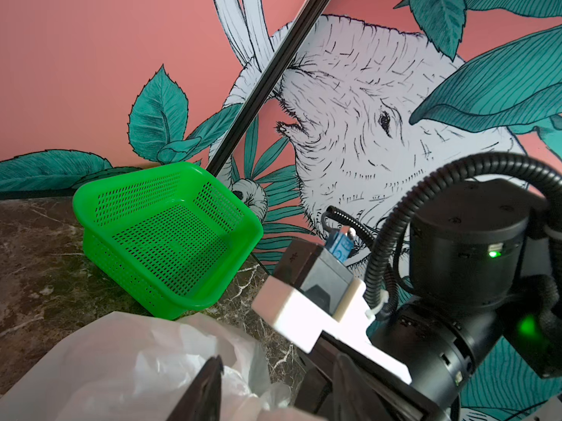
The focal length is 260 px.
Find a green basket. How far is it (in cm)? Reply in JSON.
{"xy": [171, 233], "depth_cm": 58.7}
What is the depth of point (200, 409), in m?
0.065
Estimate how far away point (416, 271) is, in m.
0.173
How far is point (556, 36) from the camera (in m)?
0.481
